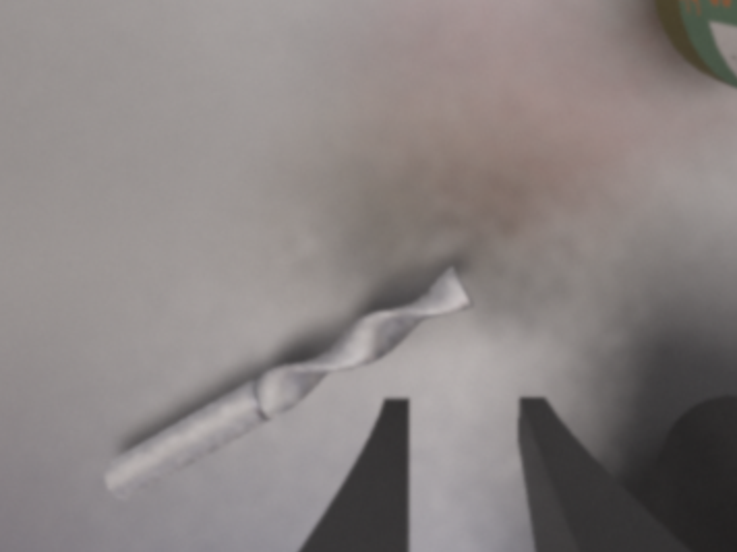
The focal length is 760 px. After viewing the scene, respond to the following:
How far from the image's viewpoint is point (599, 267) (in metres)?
0.16

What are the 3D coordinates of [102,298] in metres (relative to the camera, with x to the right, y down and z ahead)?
(-0.058, 0.005, 0.171)

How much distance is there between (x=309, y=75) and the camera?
149mm

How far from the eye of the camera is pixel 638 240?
6.23 inches

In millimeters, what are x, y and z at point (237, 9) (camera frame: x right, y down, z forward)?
(-25, -51, 145)

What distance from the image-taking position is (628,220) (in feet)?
0.51

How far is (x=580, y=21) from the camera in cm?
14.2

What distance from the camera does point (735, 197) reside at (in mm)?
153

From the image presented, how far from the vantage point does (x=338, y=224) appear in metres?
0.16

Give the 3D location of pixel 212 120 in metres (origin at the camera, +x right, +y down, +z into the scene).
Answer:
(-0.031, -0.031, 0.154)

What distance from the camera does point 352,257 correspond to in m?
0.16

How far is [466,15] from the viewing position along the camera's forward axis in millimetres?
142
